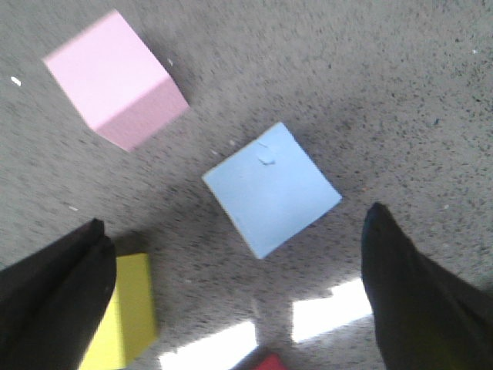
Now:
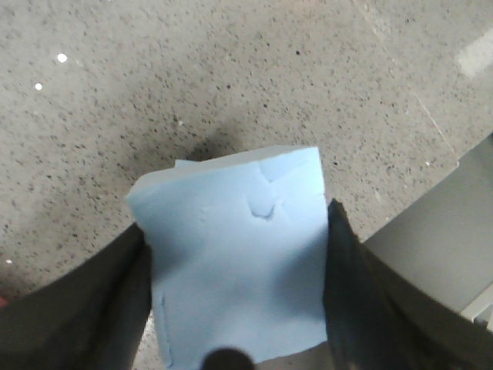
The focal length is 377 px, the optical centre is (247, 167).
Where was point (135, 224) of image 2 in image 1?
on the gripper
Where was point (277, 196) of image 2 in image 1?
moved
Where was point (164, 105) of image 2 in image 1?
[473, 231]
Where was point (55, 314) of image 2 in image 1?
on the gripper
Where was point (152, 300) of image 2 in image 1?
on the gripper
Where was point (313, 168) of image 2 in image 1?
moved
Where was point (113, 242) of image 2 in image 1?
on the gripper
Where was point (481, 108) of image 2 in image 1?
out of view
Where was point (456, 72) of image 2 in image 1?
out of view
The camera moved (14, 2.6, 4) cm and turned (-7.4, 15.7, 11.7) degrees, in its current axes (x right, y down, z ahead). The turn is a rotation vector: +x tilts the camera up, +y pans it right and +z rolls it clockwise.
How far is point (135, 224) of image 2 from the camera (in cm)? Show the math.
Match in image 1: it moves with the camera, so can't triangulate
Estimated depth ~ 10.6 cm
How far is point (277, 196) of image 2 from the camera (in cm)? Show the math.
Match in image 1: it moved, so can't triangulate
Estimated depth ~ 10.9 cm
